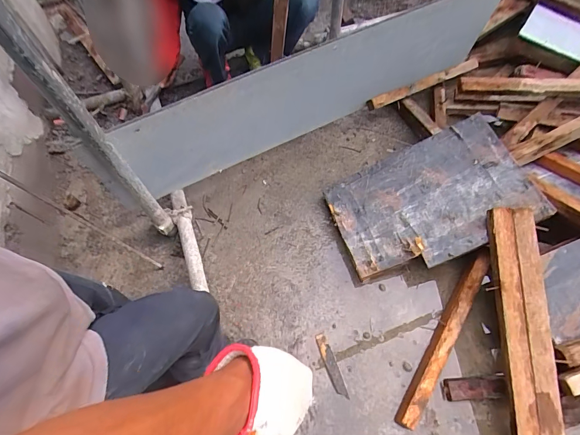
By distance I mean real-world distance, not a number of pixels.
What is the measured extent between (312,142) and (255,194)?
1.040 feet

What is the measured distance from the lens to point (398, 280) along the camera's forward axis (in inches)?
48.87

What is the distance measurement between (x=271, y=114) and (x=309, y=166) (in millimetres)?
337

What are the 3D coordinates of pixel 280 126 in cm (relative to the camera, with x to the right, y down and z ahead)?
(-3.0, -30.2, 119.5)

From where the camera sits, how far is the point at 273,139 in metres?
1.25

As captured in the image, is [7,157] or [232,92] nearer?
[232,92]

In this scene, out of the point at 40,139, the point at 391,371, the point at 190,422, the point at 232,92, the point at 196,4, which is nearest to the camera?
the point at 190,422

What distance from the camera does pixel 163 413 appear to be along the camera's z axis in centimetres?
22.4

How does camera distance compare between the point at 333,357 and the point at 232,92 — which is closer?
the point at 232,92

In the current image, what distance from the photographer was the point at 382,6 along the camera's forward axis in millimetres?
1573

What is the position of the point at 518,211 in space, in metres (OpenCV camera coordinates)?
(0.651, -0.016, 1.019)

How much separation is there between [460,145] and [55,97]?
108.2 cm

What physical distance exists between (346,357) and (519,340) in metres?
0.47

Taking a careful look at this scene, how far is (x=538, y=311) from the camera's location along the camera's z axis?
3.080 feet

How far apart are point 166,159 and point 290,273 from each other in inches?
21.30

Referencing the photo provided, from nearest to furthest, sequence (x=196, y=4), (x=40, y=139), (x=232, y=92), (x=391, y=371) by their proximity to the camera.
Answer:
1. (x=232, y=92)
2. (x=391, y=371)
3. (x=196, y=4)
4. (x=40, y=139)

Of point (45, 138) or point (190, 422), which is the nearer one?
point (190, 422)

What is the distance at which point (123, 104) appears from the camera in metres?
1.49

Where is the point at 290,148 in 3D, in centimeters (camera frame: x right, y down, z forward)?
(0.3, -27.3, 142.3)

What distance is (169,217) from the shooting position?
3.974 ft

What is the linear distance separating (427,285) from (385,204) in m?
0.33

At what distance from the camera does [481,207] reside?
108.2cm

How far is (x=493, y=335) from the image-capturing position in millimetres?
1156
